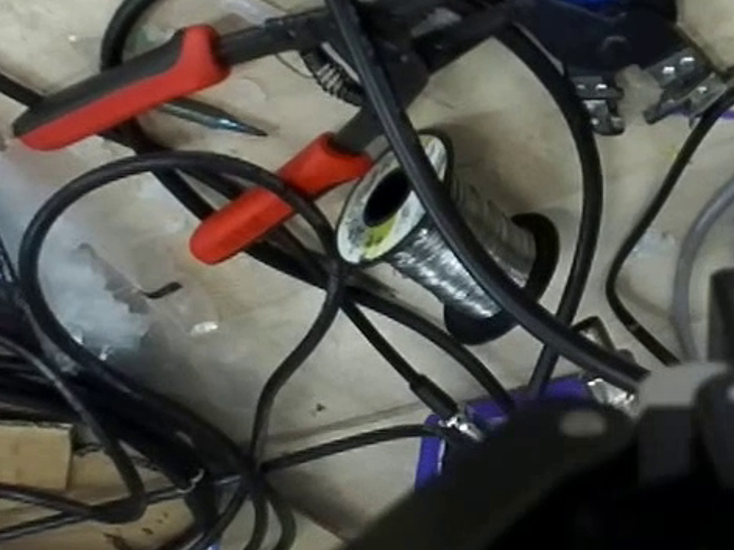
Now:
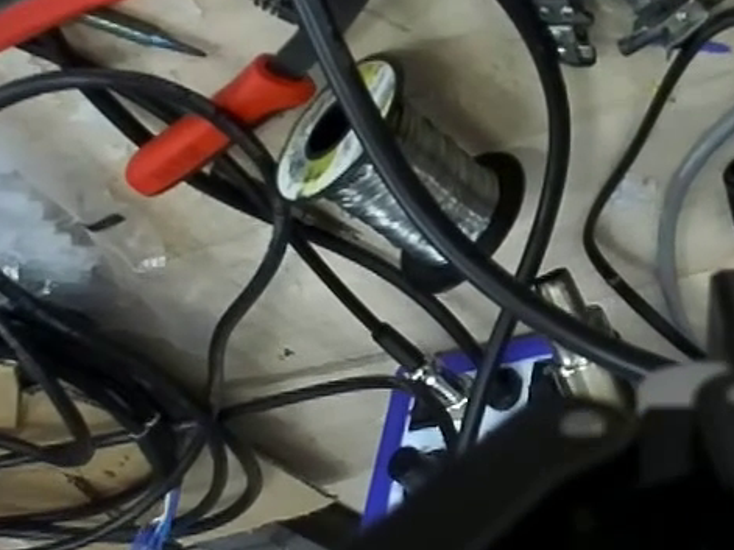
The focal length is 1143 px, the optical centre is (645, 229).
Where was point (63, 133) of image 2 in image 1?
[130, 209]
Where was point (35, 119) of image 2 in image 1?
[105, 197]
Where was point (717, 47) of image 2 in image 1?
[732, 115]
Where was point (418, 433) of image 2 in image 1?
hidden
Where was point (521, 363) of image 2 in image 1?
hidden
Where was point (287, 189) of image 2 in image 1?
[348, 253]
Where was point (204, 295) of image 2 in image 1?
[248, 355]
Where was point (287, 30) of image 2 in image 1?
[349, 111]
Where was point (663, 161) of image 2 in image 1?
[681, 216]
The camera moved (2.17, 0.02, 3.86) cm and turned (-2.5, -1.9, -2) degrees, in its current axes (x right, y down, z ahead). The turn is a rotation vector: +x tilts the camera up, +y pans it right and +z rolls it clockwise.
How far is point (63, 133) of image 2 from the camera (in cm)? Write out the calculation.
Same point in image 1: (130, 209)
Lens distortion: small
With the camera's turn undone = (130, 209) rotated by (2.5, 1.9, 2) degrees = (176, 143)
Parallax in x = 176 - 63 = 113 px
Pixels from centre = 176 - 645 = -469 px
Depth = (focal length * move right - pixels from centre * move ahead) / parallax = (1143 * 2.17 - (-469) * 3.86) / 113 = (2480.31 - (-1810.34)) / 113 = 4290.65 / 113 = 38.0 cm
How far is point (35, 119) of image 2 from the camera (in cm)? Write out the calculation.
Same point in image 1: (105, 197)
Lens distortion: small
With the camera's turn undone = (105, 197) rotated by (2.5, 1.9, 2) degrees = (152, 130)
Parallax in x = 152 - 35 = 117 px
Pixels from centre = 152 - 645 = -493 px
Depth = (focal length * move right - pixels from centre * move ahead) / parallax = (1143 * 2.17 - (-493) * 3.86) / 117 = (2480.31 - (-1902.98)) / 117 = 4383.29 / 117 = 37.5 cm
